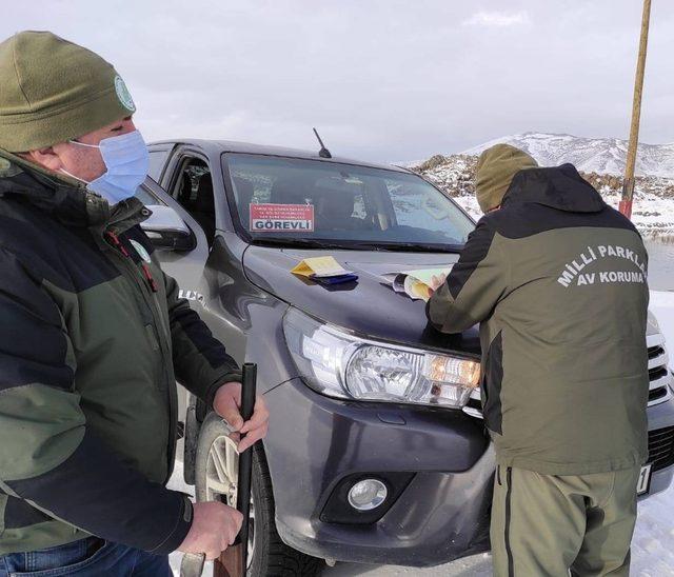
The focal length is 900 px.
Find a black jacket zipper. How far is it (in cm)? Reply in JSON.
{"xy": [157, 321], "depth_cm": 177.3}
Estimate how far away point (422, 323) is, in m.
2.245
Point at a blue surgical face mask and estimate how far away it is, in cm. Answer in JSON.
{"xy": [119, 166], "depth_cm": 175.3}
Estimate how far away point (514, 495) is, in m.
2.109
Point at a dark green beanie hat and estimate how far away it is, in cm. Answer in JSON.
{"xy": [498, 173], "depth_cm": 240.2}
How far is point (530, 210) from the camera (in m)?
2.129
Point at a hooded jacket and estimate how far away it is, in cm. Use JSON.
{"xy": [555, 326], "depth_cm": 206.9}
